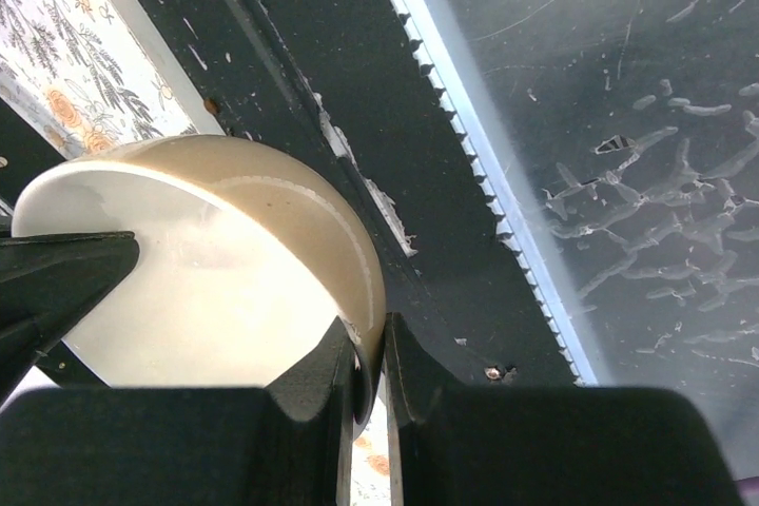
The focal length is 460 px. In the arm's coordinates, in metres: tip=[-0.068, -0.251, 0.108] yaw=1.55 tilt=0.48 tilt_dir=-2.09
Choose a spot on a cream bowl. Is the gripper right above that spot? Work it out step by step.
Cream bowl: pixel (206, 264)
Where the gripper would land: (458, 189)
Error right in the picture ≈ -0.071 m
Error up in the picture ≈ -0.002 m
Picture right, in the arm's axes = (cos(yaw), sin(yaw)) = (cos(1.55), sin(1.55)) = (0.021, 1.000)
Picture up, in the arm's axes = (-sin(yaw), cos(yaw)) = (-1.000, 0.021)
Move = error right × picture right + error up × picture up = -0.071 × (0.021, 1.000) + (-0.002) × (-1.000, 0.021) = (0.001, -0.071) m
Goal = tip + move = (-0.068, -0.251) + (0.001, -0.071) = (-0.067, -0.322) m
Length of the move = √(0.001² + (-0.071)²) = 0.071 m
Lined up (within 0.02 m)? 0.071 ≥ 0.02, so no
